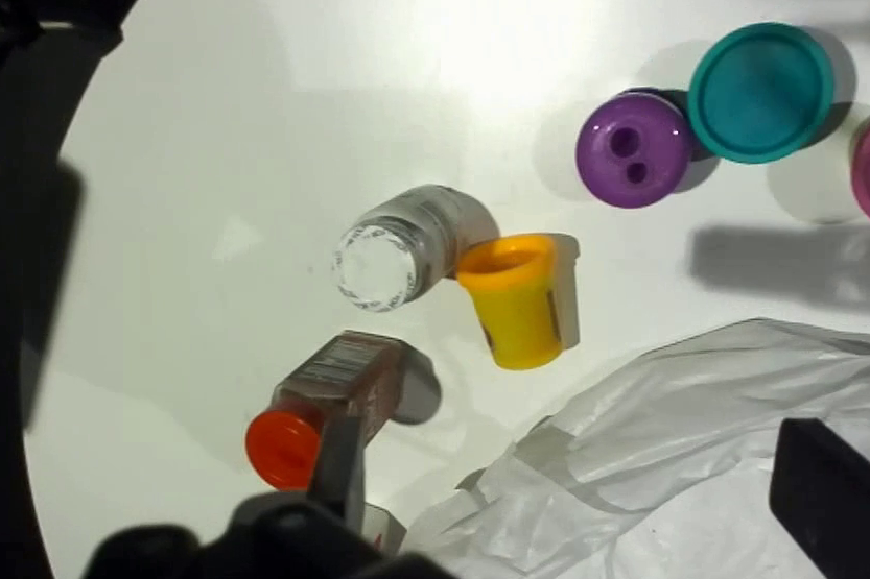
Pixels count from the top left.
(1) Would you say the upright purple container at (636, 150) is wider than 9 cm?
Solution: No
(2) I need the crinkled white plastic bag at (705, 510) at the white pill bottle at (412, 243). Do I move it left or right in the picture?
Solution: Left
(3) In the image, going from the crinkled white plastic bag at (705, 510) to the yellow tub at (520, 307), is the direction up or down?
Solution: Up
(4) With the yellow tub at (520, 307) as reference, answer right or left: where is the red-capped spice bottle at (341, 382) in the image?
Solution: Left
(5) The upright purple container at (636, 150): which way does the red-capped spice bottle at (341, 382) have to move to get there, right or left?
Solution: Right
(6) Which way does the upright purple container at (636, 150) have to go in the picture to reach the white pill bottle at (412, 243)? Up or down?
Solution: Down
